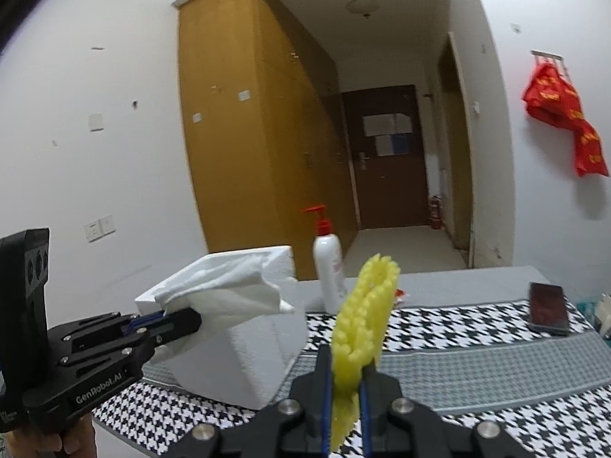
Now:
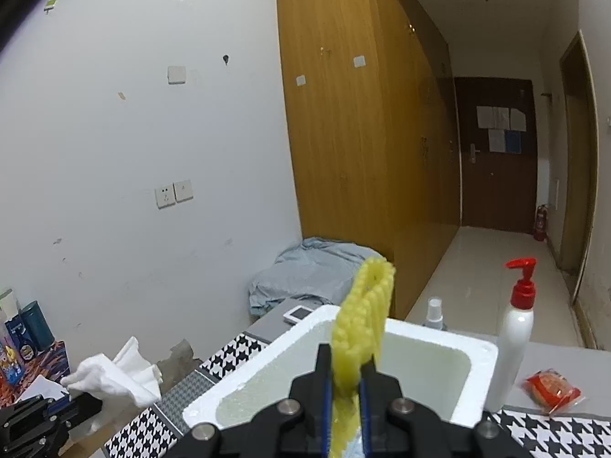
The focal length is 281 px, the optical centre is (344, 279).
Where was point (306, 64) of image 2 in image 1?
[201, 102]
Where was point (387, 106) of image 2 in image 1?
[268, 131]
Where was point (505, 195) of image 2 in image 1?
[398, 194]
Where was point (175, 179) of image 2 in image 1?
[100, 216]
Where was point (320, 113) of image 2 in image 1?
[214, 145]
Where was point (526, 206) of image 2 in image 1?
[420, 199]
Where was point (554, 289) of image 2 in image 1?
[452, 266]
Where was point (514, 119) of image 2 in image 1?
[399, 123]
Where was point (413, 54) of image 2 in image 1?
[294, 79]
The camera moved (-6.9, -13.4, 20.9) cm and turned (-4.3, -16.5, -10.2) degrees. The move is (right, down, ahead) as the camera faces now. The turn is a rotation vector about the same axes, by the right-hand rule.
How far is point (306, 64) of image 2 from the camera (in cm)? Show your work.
In image 1: (201, 102)
Lens distortion: too large to triangulate
Estimated depth ≈ 115.5 cm
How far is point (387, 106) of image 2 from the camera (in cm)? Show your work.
In image 1: (268, 131)
Lens distortion: too large to triangulate
Estimated depth ≈ 114.2 cm
